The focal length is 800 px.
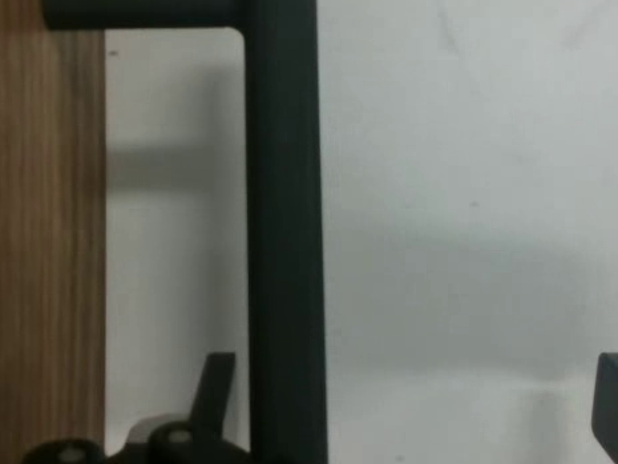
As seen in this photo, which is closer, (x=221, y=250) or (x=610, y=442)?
(x=610, y=442)

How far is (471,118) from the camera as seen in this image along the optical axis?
236 mm

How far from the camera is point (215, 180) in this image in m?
0.235

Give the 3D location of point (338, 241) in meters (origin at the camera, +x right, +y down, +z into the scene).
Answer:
(0.008, 0.003, 0.233)

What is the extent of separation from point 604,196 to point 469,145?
0.040m

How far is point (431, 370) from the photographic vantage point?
0.230m

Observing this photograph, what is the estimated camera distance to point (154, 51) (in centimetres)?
23.9

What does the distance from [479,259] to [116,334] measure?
0.107m

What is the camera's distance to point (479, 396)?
0.229m

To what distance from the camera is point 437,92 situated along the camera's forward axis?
0.237 meters

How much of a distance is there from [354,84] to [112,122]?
0.073 m

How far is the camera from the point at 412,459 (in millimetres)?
227

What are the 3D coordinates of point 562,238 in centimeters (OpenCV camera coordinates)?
(7.2, 0.2, 23.2)

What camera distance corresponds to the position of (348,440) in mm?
228

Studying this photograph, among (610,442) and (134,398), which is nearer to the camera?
(610,442)

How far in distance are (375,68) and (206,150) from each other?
5.5 cm

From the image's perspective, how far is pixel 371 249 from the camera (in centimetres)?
23.3

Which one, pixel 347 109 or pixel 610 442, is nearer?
pixel 610 442

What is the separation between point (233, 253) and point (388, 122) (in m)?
0.059

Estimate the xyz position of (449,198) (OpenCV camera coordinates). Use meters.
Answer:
(0.041, -0.010, 0.234)

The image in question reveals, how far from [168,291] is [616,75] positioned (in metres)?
0.143
